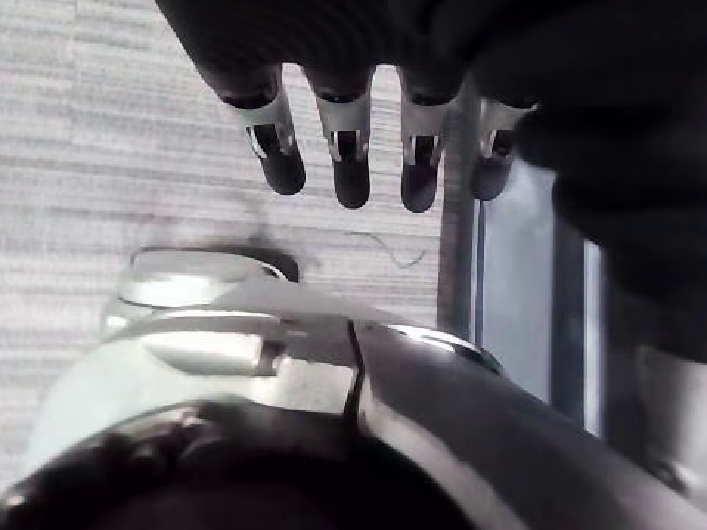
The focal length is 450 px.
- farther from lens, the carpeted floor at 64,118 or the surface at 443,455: The carpeted floor at 64,118
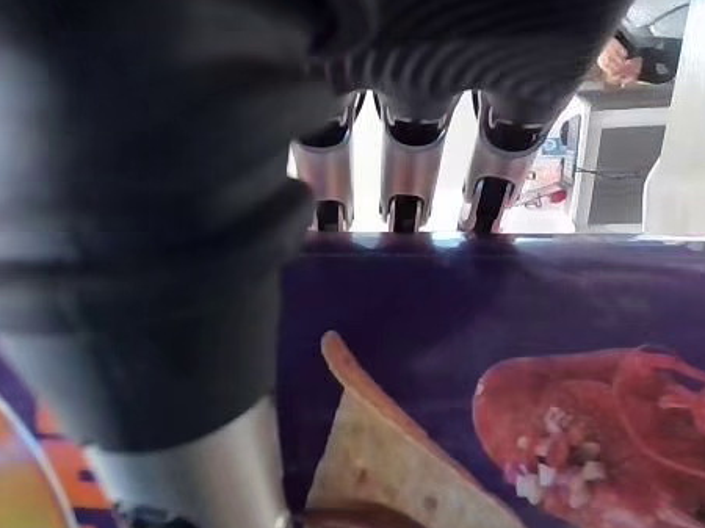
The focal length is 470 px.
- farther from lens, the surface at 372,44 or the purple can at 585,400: The purple can at 585,400
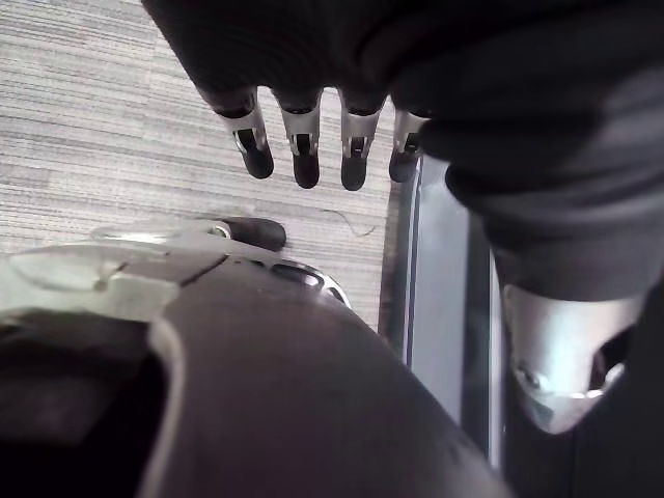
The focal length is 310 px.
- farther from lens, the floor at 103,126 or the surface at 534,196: The floor at 103,126
